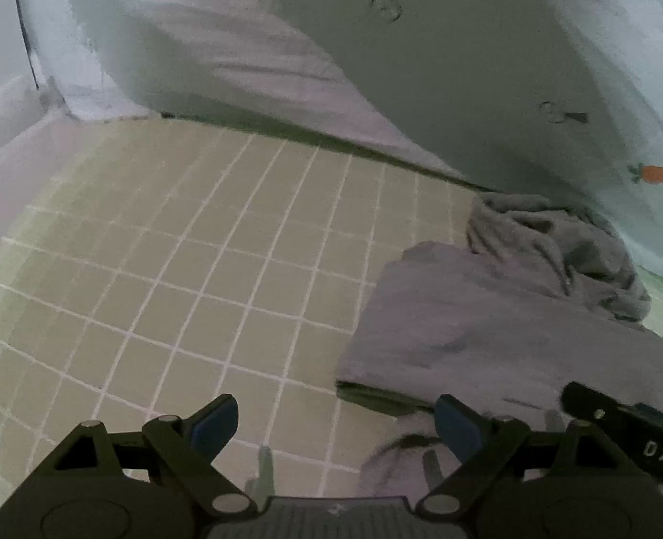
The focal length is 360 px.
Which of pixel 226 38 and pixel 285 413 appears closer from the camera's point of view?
pixel 285 413

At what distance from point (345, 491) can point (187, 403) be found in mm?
112

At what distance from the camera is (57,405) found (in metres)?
0.17

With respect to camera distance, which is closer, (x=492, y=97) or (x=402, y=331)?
(x=402, y=331)

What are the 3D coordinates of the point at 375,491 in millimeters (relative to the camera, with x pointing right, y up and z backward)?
(25, -124, -169)

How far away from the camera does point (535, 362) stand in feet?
0.74

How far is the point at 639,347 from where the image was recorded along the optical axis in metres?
0.25

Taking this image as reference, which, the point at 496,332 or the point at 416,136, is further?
the point at 416,136

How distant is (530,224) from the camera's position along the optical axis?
0.29 meters

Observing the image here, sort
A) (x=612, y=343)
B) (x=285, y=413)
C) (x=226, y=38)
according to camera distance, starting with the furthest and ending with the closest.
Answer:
(x=226, y=38) → (x=612, y=343) → (x=285, y=413)

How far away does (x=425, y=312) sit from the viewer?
23.1cm

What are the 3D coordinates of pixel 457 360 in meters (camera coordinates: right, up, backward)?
(0.083, -0.058, -0.215)

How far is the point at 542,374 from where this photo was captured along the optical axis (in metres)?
0.22

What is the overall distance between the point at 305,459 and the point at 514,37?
37.1 centimetres

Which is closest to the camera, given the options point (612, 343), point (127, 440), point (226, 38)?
point (127, 440)

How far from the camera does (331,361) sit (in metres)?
0.23

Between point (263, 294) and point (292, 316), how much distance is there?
28 mm

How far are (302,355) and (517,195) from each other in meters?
0.28

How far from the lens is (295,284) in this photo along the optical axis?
0.868 ft

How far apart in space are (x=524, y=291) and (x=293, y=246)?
19.0 centimetres

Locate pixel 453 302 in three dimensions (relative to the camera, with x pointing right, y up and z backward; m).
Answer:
(0.086, -0.022, -0.237)

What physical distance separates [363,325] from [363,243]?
95 millimetres

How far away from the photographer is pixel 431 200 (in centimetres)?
35.5
